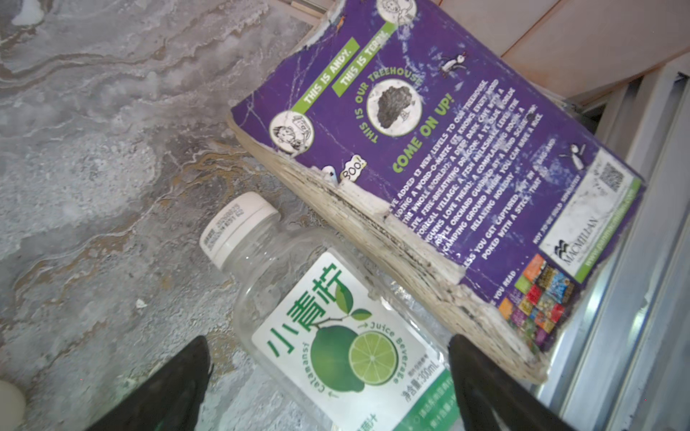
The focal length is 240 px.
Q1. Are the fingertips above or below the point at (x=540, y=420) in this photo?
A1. Above.

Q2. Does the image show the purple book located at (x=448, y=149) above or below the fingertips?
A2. Above.

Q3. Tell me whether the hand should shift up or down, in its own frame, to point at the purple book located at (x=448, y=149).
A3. Up.

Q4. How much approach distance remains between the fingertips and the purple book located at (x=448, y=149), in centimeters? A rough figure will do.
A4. 7 cm.

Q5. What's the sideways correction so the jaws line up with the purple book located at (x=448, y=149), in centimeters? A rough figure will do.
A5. Right by 6 cm.

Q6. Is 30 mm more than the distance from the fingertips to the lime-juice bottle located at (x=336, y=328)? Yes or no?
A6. Yes.

